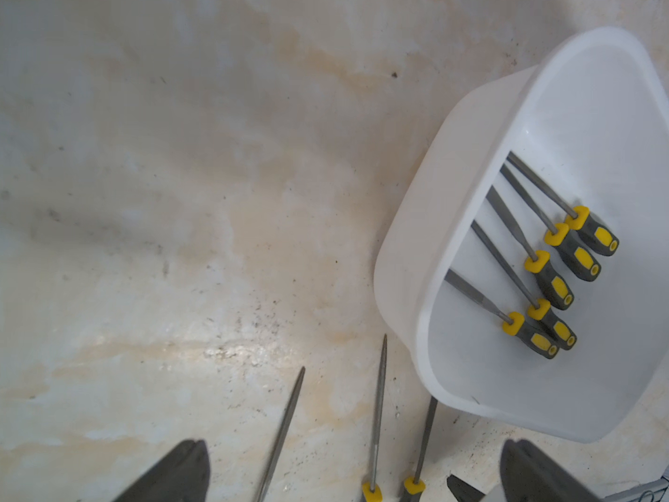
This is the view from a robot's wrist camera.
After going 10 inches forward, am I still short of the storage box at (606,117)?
no
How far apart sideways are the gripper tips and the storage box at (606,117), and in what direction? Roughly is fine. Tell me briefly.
Probably 5 inches right.
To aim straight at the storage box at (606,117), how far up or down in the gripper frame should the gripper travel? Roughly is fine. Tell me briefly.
Move 3 inches up.
